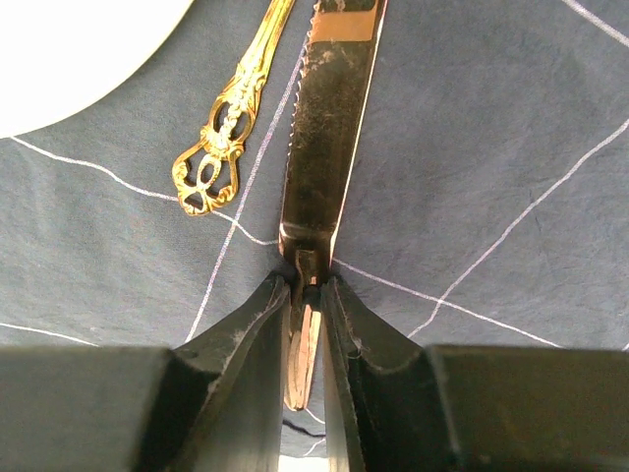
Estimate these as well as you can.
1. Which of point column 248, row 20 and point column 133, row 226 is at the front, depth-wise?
Point column 248, row 20.
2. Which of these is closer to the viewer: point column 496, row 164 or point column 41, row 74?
Point column 41, row 74.
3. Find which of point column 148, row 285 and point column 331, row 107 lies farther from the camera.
Point column 148, row 285.
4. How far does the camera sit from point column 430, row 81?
10.3 cm.
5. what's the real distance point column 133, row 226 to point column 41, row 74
5.4 cm.
